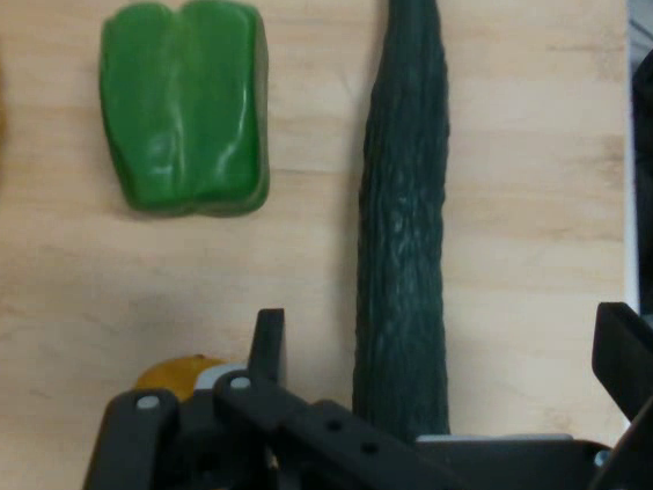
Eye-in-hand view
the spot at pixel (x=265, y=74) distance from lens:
28.5 cm
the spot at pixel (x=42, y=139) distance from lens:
30.8 cm
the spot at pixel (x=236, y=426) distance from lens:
12.8 cm
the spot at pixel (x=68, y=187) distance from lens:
30.3 cm
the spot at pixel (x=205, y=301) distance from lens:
29.1 cm
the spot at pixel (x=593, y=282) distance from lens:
28.9 cm
